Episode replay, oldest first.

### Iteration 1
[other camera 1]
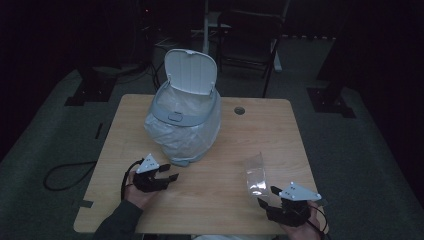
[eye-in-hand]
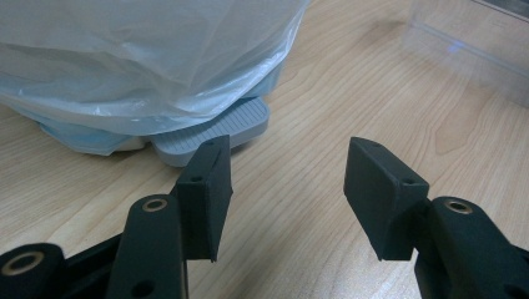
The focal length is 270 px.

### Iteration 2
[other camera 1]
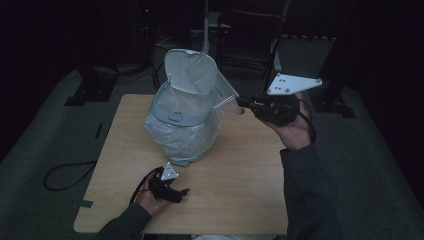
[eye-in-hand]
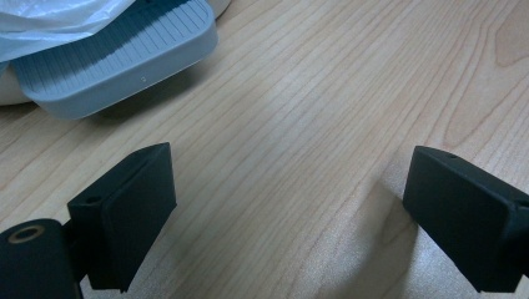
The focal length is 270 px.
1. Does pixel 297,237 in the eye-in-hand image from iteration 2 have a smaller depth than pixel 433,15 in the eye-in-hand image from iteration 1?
Yes
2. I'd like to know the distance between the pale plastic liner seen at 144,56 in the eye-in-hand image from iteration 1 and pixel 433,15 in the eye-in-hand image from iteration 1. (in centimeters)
28.7 cm
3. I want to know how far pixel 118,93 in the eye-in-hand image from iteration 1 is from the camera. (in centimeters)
11.0 cm
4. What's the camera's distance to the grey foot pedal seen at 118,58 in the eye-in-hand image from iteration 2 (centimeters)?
8.8 cm
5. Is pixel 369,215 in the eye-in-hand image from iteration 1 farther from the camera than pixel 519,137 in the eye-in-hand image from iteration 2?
No
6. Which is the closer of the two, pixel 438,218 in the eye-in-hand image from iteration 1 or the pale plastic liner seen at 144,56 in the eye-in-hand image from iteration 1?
Pixel 438,218 in the eye-in-hand image from iteration 1
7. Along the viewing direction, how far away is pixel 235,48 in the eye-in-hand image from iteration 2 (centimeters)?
13.3 cm
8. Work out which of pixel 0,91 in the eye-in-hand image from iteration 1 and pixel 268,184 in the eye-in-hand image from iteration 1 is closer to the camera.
Pixel 0,91 in the eye-in-hand image from iteration 1
